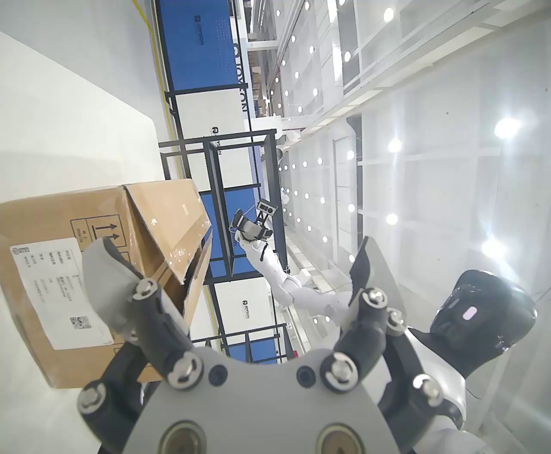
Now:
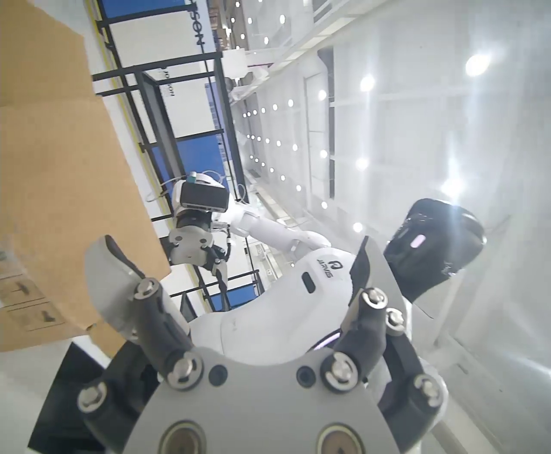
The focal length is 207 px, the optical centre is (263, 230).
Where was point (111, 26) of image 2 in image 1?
[176, 96]
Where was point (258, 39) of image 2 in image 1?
[293, 108]
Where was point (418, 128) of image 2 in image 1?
[449, 187]
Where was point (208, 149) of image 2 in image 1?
[246, 200]
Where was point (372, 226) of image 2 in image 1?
[405, 284]
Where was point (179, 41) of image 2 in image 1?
[229, 111]
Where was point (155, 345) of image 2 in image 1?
on the gripper
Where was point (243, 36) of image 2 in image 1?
[280, 106]
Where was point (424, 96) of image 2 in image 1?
[453, 158]
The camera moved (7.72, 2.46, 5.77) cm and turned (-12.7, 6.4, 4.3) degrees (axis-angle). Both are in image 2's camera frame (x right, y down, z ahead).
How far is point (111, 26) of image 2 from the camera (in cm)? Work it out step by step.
In image 1: (176, 96)
Lens distortion: too large to triangulate
Depth by eye ≈ 215.0 cm
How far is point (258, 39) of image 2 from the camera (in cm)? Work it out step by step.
In image 1: (293, 108)
Lens distortion: too large to triangulate
Depth by eye ≈ 478.1 cm
